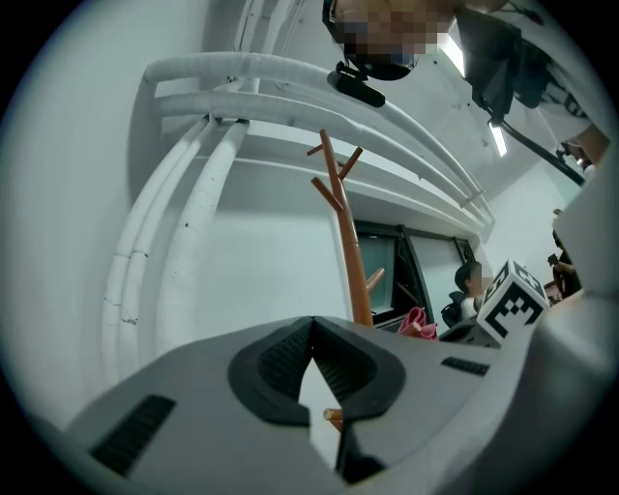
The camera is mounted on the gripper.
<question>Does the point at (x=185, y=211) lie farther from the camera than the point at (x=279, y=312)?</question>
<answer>No</answer>
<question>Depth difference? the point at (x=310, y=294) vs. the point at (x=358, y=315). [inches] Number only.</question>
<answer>12.8</answer>
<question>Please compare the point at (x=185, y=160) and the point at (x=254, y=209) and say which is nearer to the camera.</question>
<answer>point at (x=185, y=160)</answer>
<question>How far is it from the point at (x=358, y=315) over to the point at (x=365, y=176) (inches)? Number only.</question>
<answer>41.5</answer>
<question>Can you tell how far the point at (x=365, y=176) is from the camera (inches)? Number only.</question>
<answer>38.9</answer>
